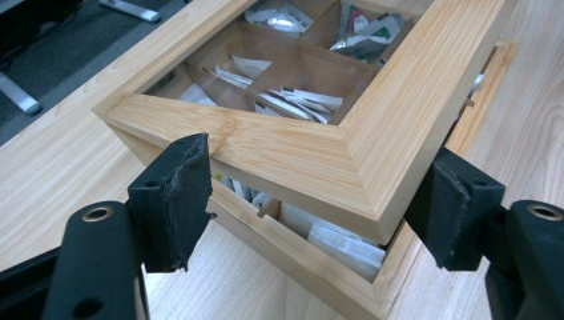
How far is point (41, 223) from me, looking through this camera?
around 26.2 centimeters
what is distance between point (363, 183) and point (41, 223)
around 30.9 centimeters
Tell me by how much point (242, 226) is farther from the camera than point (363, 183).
around 9.6 centimeters
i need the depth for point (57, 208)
around 26.9 centimeters
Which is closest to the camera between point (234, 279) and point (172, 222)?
point (172, 222)
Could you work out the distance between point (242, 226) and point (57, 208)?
around 21.0 centimeters
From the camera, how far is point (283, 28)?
around 28.5 centimeters
